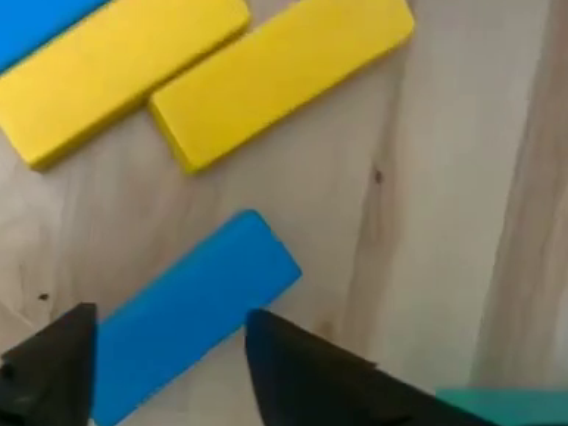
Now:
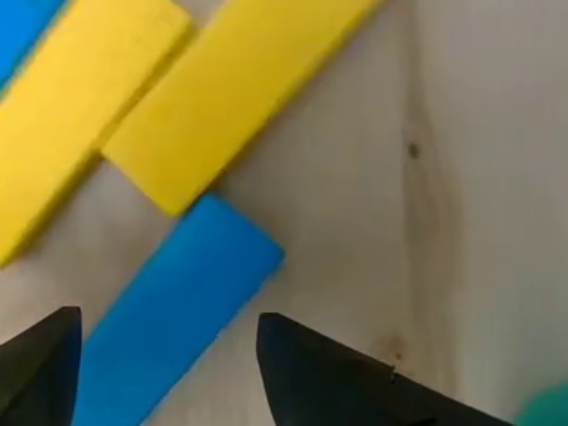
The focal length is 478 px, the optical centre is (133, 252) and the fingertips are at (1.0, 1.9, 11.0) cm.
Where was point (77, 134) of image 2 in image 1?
[134, 76]
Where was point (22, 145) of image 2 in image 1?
[85, 70]
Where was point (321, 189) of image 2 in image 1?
[303, 187]
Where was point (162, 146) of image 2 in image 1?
[201, 108]
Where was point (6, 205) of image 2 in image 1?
[53, 116]
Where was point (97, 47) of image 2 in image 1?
[173, 11]
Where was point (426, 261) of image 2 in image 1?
[365, 269]
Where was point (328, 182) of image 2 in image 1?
[310, 183]
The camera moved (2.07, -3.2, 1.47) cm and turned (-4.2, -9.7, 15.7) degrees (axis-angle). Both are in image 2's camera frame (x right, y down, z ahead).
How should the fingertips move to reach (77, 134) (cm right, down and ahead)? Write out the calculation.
Same point in image 1: (134, 76)
Lens distortion: small
Corrected for the turn = (134, 76) rotated by (4.2, 9.7, -15.7) degrees = (161, 30)
Parallax in y = 30 - 134 = -104 px
Pixels from centre = 30 - 252 = -222 px
Depth = (focal length * move down - pixels from centre * move ahead) / parallax = (478 * (-3.2) - (-222) * 1.47) / (-104) = (-1529.6 - (-326.34)) / (-104) = -1203.26 / (-104) = 11.6 cm
Right of the camera = (x - centre x) * depth / focal length = (77 - 133) * 11.6 / 478 = -1.4 cm
Down from the camera = (y - centre y) * depth / focal length = (134 - 252) * 11.6 / 478 = -2.9 cm
Offset = (right, down, depth) - fingertips = (-1.4, -2.9, 11.6) - (1.0, 1.9, 11.0) = (-2.4, -4.8, 0.6) cm
Would closing now pinch that exact spot? no
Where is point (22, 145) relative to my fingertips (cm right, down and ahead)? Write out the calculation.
Same point in image 1: (85, 70)
Lens distortion: small
Corrected for the turn = (85, 70) rotated by (4.2, 9.7, -15.7) degrees = (112, 41)
Parallax in y = 41 - 145 = -104 px
Pixels from centre = 41 - 252 = -211 px
Depth = (focal length * move down - pixels from centre * move ahead) / parallax = (478 * (-3.2) - (-211) * 1.47) / (-104) = (-1529.6 - (-310.17)) / (-104) = -1219.43 / (-104) = 11.7 cm
Right of the camera = (x - centre x) * depth / focal length = (22 - 133) * 11.7 / 478 = -2.7 cm
Down from the camera = (y - centre y) * depth / focal length = (145 - 252) * 11.7 / 478 = -2.6 cm
Offset = (right, down, depth) - fingertips = (-2.7, -2.6, 11.7) - (1.0, 1.9, 11.0) = (-3.7, -4.5, 0.7) cm
Would closing now pinch that exact spot? no
